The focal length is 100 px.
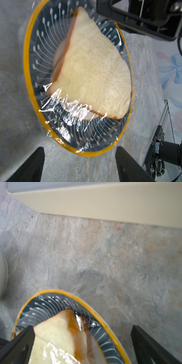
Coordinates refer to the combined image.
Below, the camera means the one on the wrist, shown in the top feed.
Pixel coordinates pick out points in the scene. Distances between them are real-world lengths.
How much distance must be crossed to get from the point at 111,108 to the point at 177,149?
14.39 inches

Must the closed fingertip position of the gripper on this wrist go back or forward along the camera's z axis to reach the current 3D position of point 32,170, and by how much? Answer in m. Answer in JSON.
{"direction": "back", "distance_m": 0.029}

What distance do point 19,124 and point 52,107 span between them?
0.147ft

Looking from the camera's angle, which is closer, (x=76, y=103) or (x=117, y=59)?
(x=76, y=103)

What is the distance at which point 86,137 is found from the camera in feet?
0.424

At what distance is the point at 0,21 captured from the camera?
9.5 centimetres

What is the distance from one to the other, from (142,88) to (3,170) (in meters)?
0.386

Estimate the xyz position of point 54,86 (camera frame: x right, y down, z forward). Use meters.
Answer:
(-0.035, -0.003, 0.093)

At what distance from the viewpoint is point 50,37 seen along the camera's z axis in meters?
0.106

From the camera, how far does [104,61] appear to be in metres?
0.140

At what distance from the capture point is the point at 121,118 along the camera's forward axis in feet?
0.552

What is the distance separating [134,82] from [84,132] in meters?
0.245

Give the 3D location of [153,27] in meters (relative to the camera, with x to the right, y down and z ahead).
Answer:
(0.060, -0.057, 0.106)

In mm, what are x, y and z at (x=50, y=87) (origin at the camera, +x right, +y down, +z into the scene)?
(-38, -3, 91)

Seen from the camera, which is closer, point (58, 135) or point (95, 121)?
point (58, 135)

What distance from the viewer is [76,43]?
11.2 centimetres

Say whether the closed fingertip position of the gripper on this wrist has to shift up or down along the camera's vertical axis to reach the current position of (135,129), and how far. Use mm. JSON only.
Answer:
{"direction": "down", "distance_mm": 53}

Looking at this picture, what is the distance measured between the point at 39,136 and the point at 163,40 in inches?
6.44

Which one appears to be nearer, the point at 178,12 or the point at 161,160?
the point at 178,12

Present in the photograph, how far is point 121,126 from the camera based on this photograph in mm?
172

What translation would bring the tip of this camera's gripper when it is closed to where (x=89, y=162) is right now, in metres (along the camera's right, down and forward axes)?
(0.006, 0.059, 0.074)

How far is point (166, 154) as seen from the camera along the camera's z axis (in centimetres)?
36.9

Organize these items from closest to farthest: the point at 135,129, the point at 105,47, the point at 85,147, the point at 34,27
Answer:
the point at 34,27 → the point at 85,147 → the point at 105,47 → the point at 135,129

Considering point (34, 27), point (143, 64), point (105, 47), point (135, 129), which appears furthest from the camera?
point (143, 64)

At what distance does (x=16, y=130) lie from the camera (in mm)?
98

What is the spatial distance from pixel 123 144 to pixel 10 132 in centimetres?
23.5

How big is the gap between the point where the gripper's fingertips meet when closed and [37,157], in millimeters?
38
